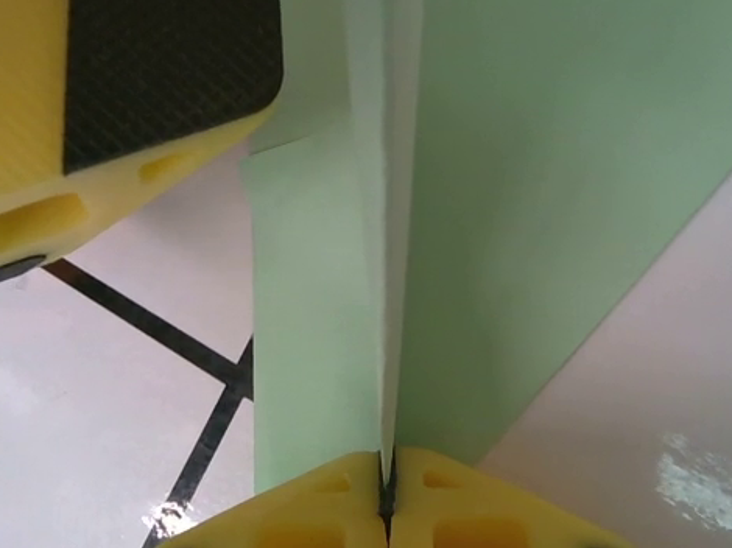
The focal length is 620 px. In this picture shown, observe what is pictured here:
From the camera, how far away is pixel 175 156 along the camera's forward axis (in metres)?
0.064

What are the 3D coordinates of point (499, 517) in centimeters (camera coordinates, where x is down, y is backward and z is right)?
(2.8, -7.1, 1.5)

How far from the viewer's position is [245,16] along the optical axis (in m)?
0.061

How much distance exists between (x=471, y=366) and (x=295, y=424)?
0.031 m

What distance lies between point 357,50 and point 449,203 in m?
0.033

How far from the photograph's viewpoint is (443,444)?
9.8 centimetres

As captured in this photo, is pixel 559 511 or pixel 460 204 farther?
pixel 460 204

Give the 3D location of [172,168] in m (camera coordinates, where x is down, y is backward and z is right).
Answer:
(-0.011, -0.066, -0.021)

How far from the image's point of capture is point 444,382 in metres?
0.099

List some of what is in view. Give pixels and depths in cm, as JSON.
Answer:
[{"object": "folded pale green paper", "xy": [549, 147], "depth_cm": 10.0}]

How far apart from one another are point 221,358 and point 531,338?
0.174ft

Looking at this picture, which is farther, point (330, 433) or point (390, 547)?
point (330, 433)

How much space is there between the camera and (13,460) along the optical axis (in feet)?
0.384

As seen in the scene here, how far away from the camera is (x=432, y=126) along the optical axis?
106 millimetres

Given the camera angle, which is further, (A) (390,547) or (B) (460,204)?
(B) (460,204)

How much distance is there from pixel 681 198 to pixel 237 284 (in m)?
0.074

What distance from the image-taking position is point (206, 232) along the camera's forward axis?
0.114 m

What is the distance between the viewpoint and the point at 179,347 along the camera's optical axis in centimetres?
11.1
